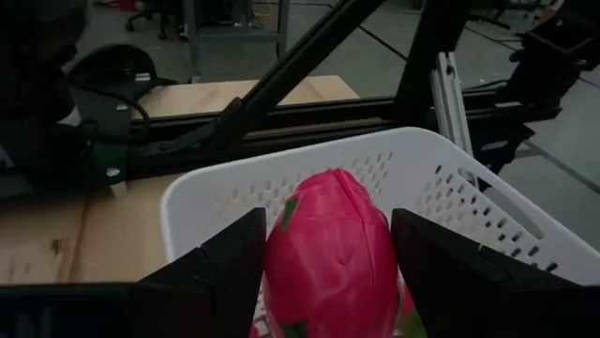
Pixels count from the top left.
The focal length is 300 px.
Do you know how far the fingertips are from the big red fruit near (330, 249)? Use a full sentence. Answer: The Euclidean distance from the gripper fingertips to the big red fruit near (330, 249) is 1.9 cm.
